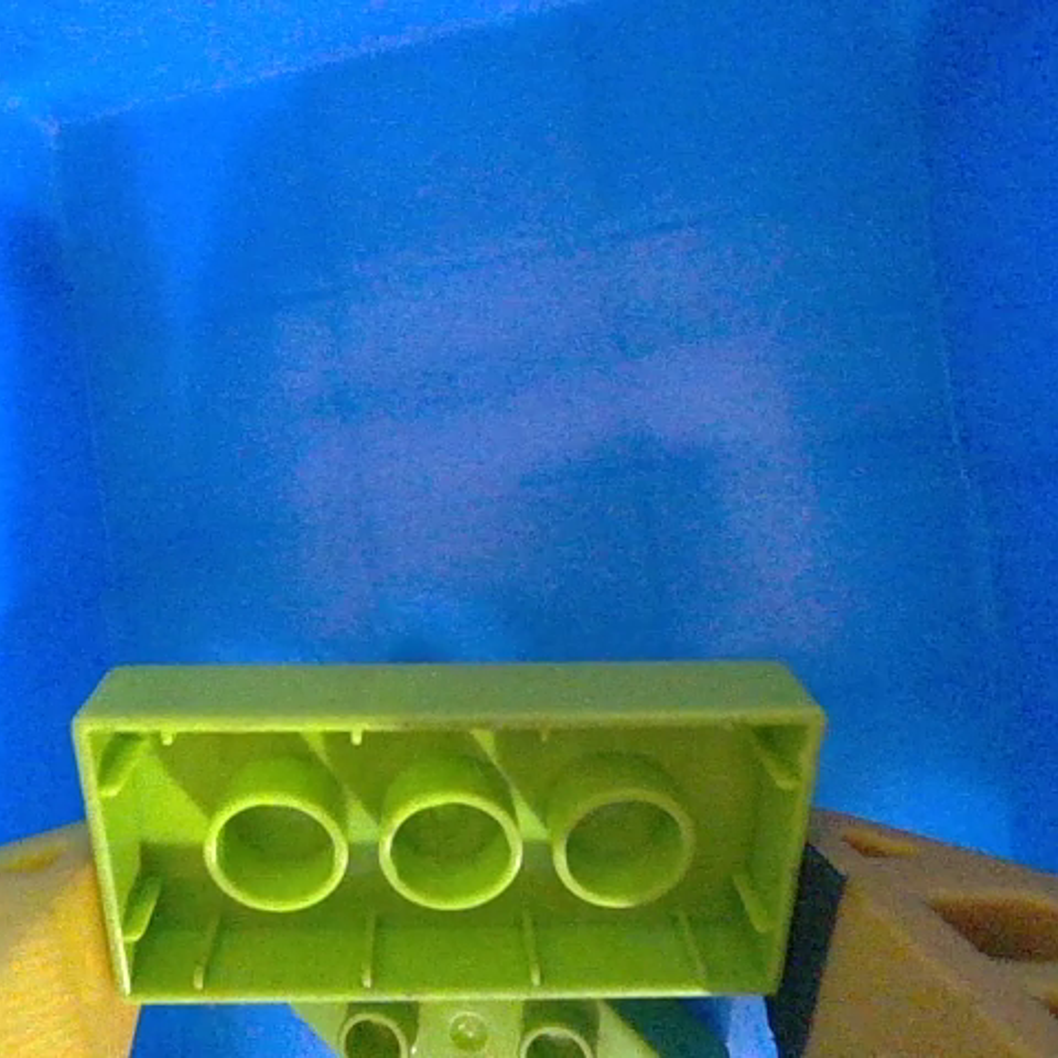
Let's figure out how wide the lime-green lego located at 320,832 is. ~3.3 cm
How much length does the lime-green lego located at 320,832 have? ~6.3 cm
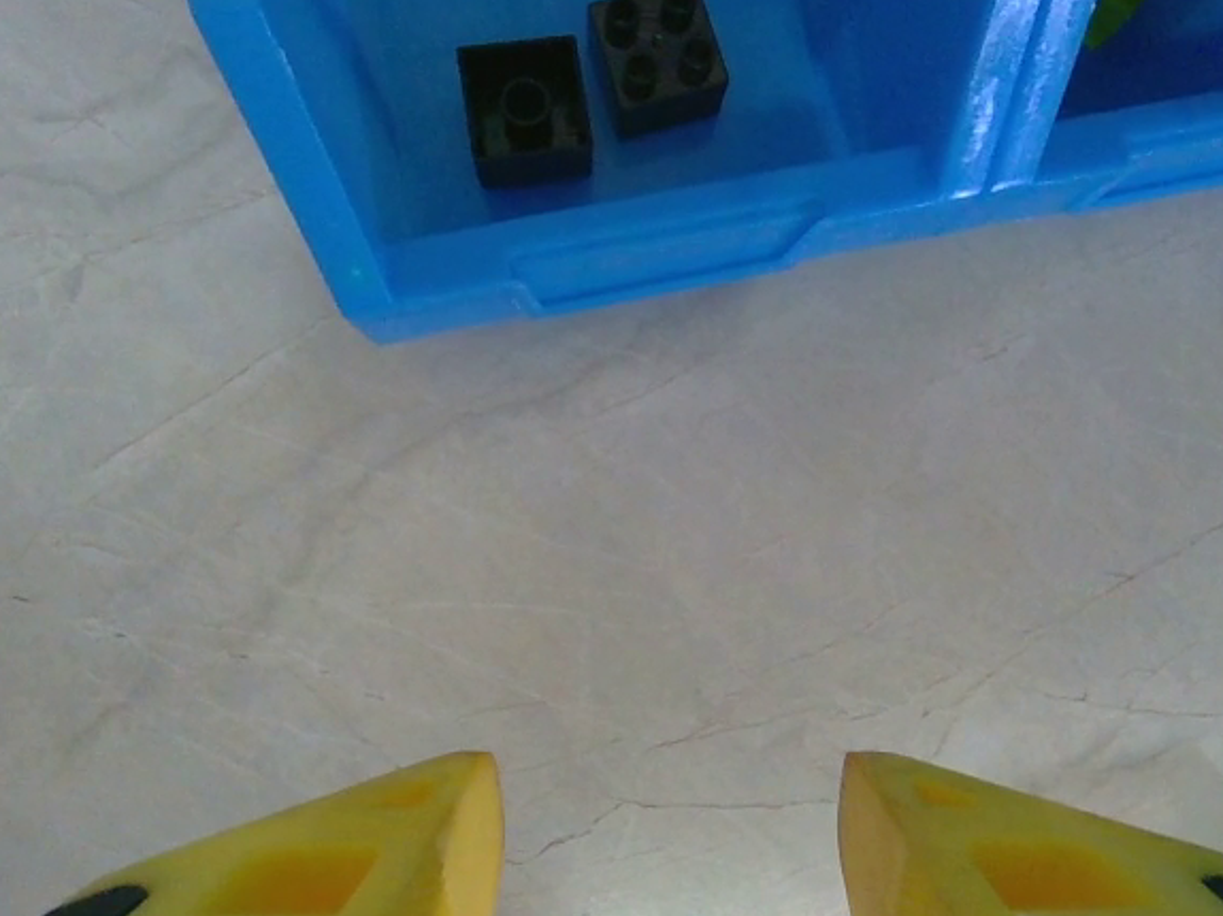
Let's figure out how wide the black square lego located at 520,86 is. ~3.2 cm
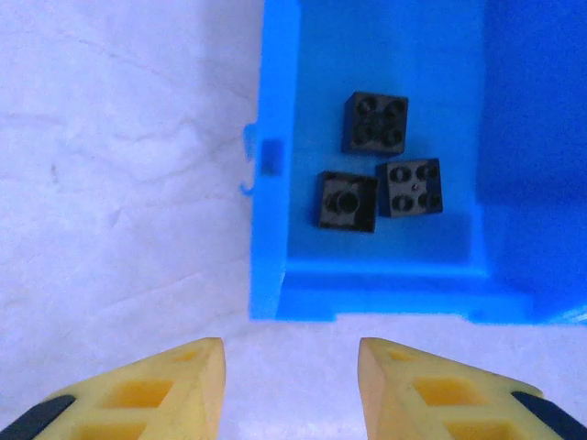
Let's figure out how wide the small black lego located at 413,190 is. ~3.4 cm
